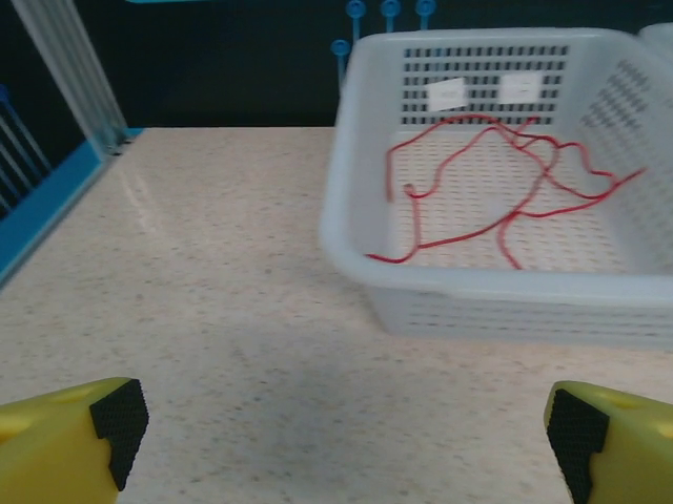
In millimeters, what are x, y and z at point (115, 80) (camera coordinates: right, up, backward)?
(-284, 220, -520)

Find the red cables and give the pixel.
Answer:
[504, 215]

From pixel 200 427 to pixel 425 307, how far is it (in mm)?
152

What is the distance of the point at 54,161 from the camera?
19.05 inches

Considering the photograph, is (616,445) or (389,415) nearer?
(616,445)

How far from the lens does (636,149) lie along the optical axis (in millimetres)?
335

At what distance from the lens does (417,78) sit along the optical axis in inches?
17.35

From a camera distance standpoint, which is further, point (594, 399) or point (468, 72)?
point (468, 72)

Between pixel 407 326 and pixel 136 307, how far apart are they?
0.21 m

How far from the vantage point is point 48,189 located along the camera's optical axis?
469mm

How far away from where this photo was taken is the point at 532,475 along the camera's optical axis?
216 millimetres

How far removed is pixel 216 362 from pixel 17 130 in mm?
369

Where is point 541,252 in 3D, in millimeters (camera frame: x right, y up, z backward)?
(164, -1, -326)

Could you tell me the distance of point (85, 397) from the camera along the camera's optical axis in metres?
0.08

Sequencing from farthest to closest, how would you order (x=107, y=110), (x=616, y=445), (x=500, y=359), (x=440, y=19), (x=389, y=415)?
(x=107, y=110) → (x=440, y=19) → (x=500, y=359) → (x=389, y=415) → (x=616, y=445)

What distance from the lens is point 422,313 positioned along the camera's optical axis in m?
0.23

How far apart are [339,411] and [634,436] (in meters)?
0.20

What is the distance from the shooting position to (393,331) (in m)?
0.27
